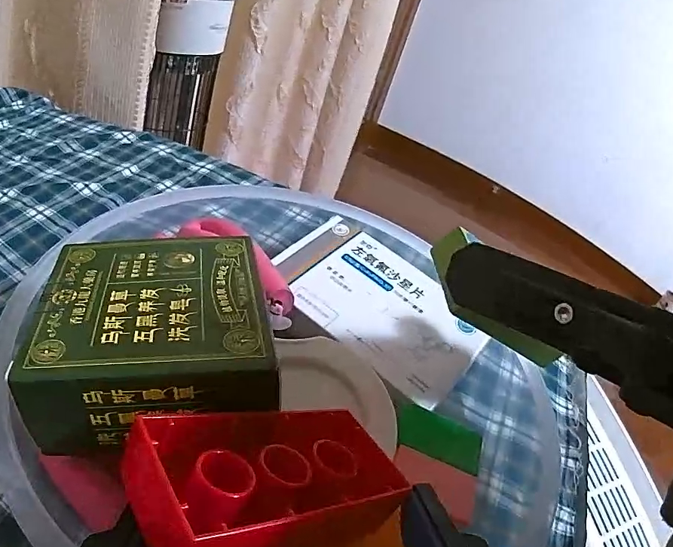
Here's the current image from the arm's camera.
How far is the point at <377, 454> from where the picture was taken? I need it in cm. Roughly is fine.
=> 11 centimetres.
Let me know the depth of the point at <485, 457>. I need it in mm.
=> 191 millimetres.
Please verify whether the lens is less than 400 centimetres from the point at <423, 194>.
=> Yes.
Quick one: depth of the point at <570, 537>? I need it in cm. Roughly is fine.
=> 16 centimetres.
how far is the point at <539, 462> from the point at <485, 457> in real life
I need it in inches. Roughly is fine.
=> 1 inch.
